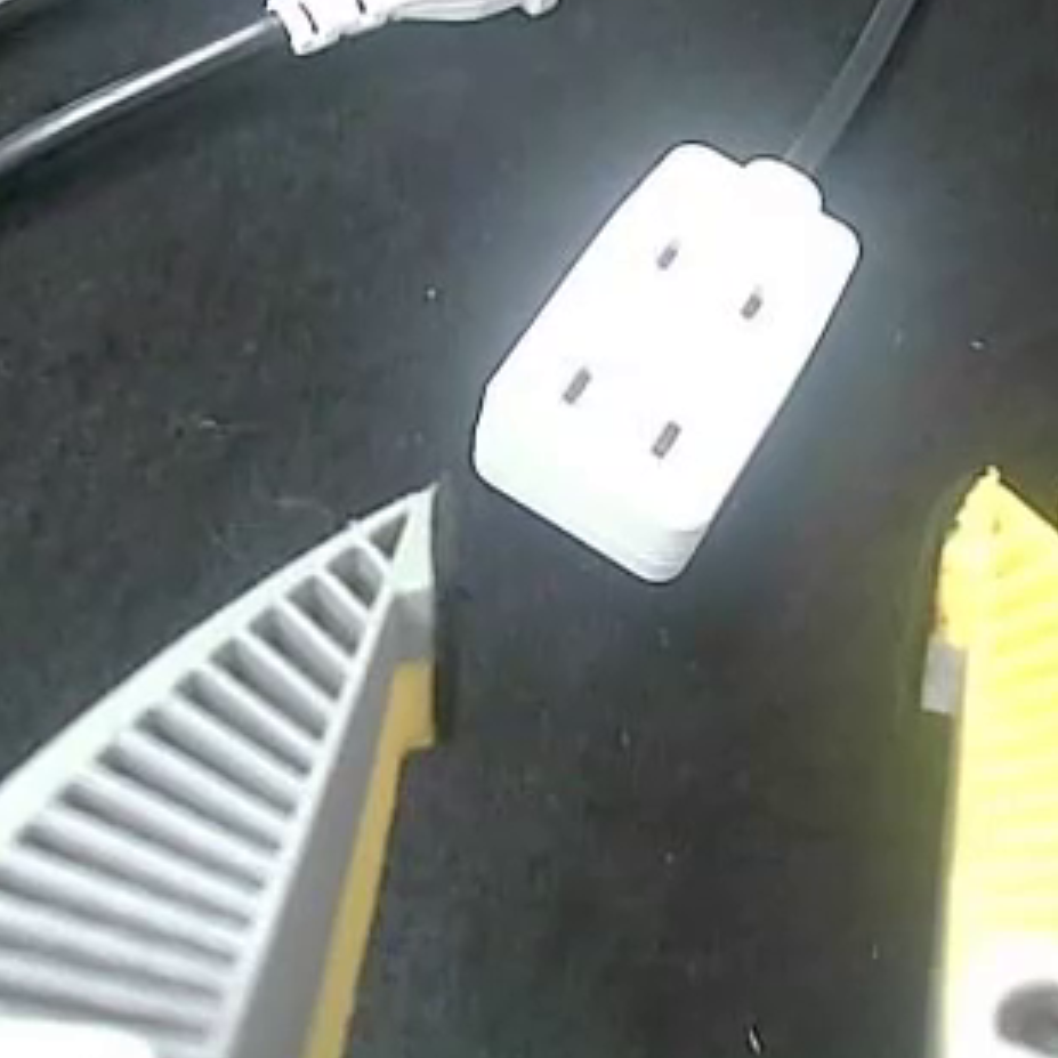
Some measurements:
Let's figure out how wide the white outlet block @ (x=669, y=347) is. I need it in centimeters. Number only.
2.9
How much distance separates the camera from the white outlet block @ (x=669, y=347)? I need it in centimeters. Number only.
18.0
